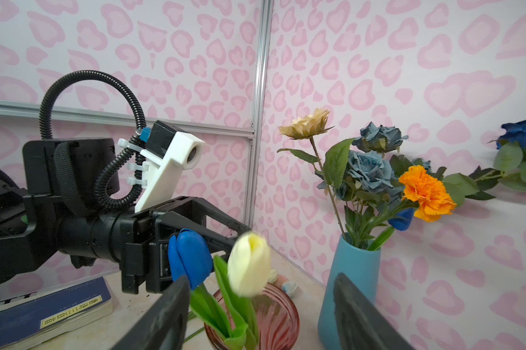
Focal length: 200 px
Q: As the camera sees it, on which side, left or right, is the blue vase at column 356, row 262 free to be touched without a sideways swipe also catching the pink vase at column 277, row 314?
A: right
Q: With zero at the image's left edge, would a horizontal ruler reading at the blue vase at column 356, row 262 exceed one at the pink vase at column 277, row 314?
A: yes
